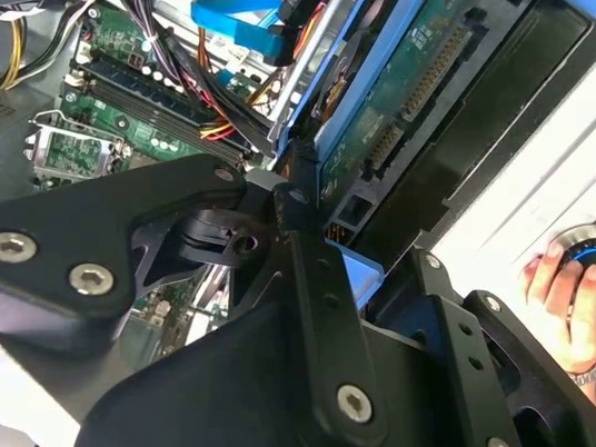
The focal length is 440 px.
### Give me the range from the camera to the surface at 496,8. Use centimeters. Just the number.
9.3

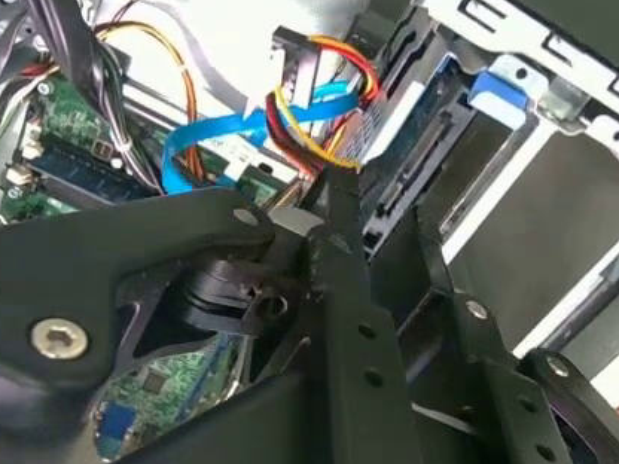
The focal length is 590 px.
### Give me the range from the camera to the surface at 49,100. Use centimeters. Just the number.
32.9

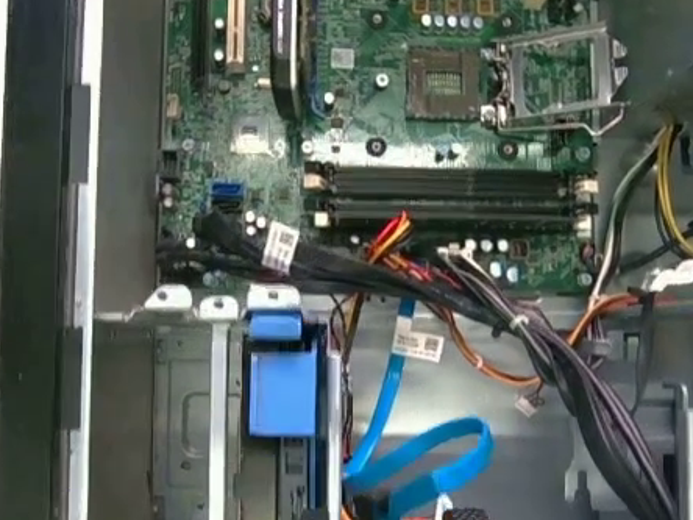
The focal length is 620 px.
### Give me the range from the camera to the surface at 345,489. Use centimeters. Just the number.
24.5

